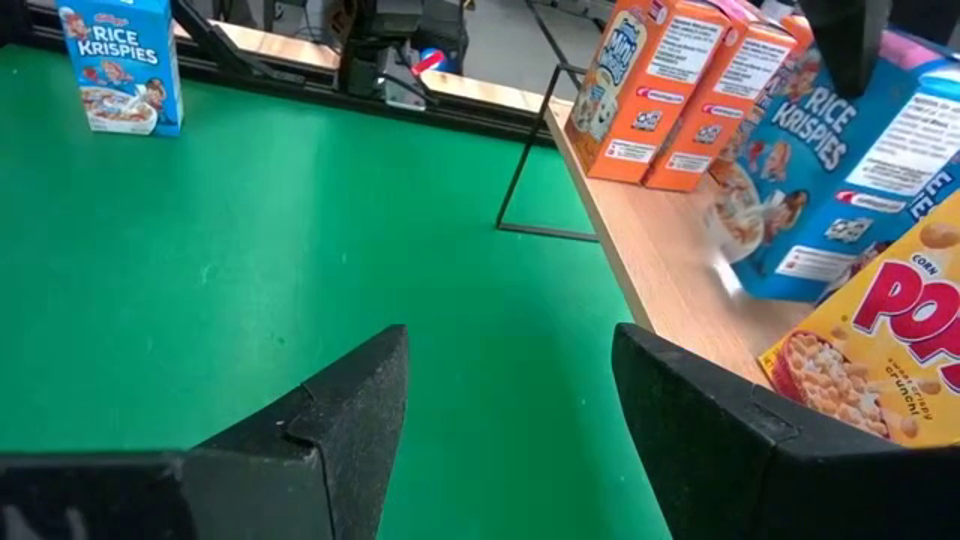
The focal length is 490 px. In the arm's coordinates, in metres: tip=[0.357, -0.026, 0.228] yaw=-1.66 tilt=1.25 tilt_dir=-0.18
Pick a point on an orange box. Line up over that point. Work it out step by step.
Orange box: pixel (665, 32)
Spot straight below the gripper: below the image
Gap right in the image: about 0.091 m
Gap up in the image: about 0.232 m
Image right, in the arm's axes = (cos(yaw), sin(yaw)) = (cos(-1.66), sin(-1.66)) = (-0.089, -0.996)
Image up, in the arm's axes = (-sin(yaw), cos(yaw)) = (0.996, -0.089)
Move = gap right * image right + gap up * image up = 0.091 * (-0.089, -0.996) + 0.232 * (0.996, -0.089) = (0.223, -0.111) m
New position = tip + move = (0.357, -0.026) + (0.223, -0.111) = (0.580, -0.137) m
Length of the move = sqrt(0.223^2 + (-0.111)^2) = 0.249 m
Lined up before the move (within 0.02 m)? 0.249 >= 0.02, so no
